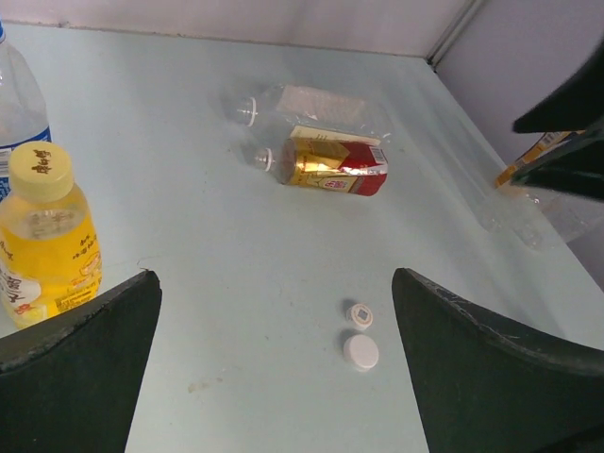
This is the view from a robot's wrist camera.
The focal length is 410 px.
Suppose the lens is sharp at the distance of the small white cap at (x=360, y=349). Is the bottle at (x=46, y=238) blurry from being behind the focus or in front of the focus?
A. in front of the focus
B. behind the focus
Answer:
A
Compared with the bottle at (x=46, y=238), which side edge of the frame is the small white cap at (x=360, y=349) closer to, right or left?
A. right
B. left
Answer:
A
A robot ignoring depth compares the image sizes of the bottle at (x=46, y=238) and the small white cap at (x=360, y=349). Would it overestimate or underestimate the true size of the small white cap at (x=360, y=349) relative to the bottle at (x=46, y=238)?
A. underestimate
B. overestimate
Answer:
A
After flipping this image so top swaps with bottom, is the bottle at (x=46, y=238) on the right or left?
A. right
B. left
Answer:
B
